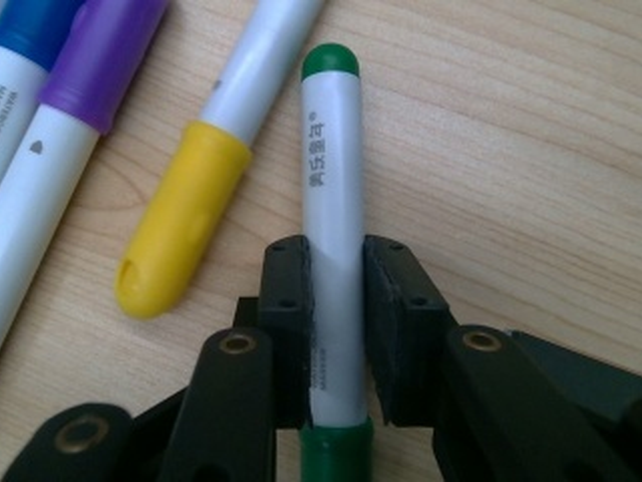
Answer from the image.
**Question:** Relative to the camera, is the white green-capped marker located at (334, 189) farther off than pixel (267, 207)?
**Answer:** no

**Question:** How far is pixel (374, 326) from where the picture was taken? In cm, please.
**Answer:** 8.1

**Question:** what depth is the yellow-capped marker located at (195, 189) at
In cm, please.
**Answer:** 9.9

